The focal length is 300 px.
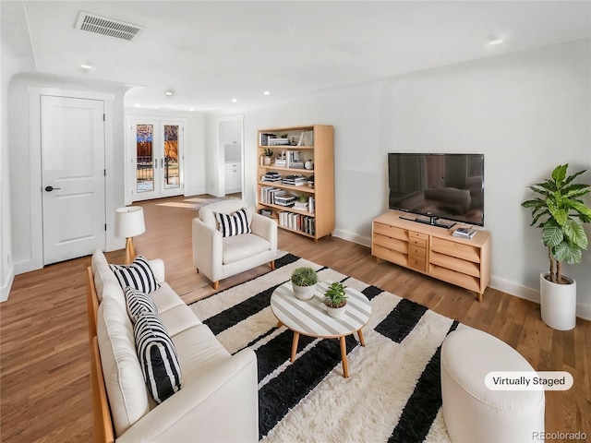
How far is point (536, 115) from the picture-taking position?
2.79 metres

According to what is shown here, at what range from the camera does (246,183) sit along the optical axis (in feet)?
22.3

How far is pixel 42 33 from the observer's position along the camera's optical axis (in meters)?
2.41

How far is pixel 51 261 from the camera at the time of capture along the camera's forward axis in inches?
152

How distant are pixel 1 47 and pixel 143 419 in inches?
126

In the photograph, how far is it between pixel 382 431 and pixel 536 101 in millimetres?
3064

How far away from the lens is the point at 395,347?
88.9 inches

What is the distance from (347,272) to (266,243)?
103cm

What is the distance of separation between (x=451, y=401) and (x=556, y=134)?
101 inches

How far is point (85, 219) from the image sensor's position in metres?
4.11

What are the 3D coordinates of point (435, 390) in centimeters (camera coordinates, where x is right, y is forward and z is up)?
(86, 187, -104)

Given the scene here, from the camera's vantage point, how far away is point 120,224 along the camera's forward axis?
3.28 m

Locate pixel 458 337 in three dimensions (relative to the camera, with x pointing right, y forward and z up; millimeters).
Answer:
(930, 1729, -661)

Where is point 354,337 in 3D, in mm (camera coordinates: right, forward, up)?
(458, 2365, -905)

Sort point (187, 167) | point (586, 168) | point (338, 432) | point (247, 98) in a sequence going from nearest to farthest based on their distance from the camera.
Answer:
point (338, 432) → point (586, 168) → point (247, 98) → point (187, 167)

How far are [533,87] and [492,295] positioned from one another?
2025mm

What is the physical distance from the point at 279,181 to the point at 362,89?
1.99 m

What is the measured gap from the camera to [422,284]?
10.8 feet

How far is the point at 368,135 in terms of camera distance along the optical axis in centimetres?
422

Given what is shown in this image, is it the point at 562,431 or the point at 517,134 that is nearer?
the point at 562,431

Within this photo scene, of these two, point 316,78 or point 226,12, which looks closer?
point 226,12

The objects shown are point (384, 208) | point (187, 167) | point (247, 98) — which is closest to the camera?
point (384, 208)
